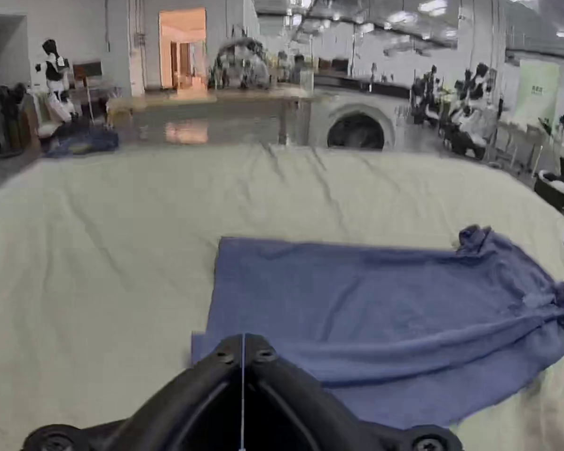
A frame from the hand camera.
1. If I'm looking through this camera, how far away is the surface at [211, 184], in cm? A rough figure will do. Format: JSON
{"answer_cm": 59}
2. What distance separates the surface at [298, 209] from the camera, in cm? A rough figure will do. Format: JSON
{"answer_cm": 53}
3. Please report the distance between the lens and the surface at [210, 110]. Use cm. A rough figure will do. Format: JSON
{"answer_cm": 94}
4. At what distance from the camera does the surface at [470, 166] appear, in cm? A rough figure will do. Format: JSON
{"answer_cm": 96}
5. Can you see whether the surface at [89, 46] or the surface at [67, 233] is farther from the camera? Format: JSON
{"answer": "surface at [89, 46]"}
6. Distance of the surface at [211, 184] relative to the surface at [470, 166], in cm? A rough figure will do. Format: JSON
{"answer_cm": 106}
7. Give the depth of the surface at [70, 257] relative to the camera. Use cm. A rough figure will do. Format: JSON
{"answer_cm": 32}
